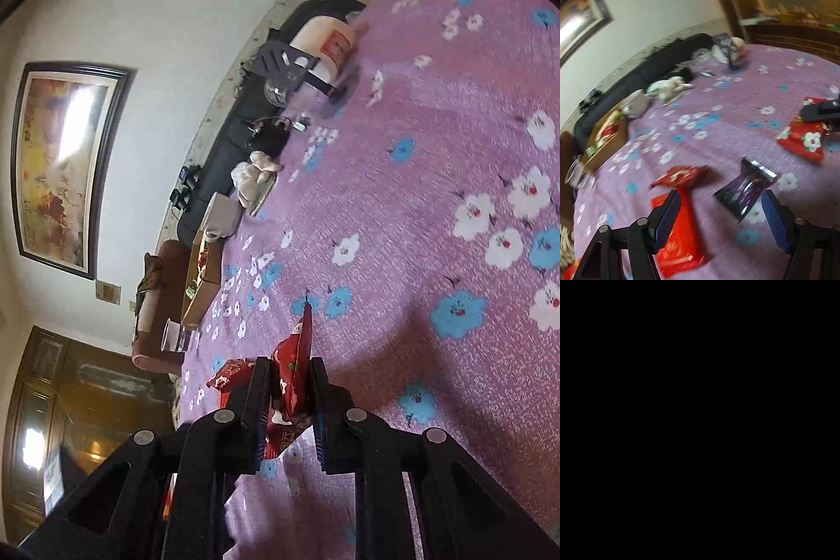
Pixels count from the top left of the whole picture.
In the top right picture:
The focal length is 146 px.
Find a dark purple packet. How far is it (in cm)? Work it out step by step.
Pixel: (744, 190)
Endpoints: (725, 208), (762, 165)
Size in the image = √((762 - 725)² + (208 - 165)²) = 57 px
Real size ≈ 6.3 cm
Distance from the camera = focal length · real size / size in the image = 146 · 6.3 / 57 = 16.1 cm
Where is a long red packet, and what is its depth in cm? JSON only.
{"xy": [681, 237], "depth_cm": 13.1}
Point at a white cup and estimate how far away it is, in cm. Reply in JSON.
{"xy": [636, 108], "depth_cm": 36.6}
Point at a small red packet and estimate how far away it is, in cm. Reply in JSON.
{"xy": [681, 176], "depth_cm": 15.7}
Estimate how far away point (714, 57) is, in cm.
42.1
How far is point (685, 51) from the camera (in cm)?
113.4
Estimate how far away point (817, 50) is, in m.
0.61
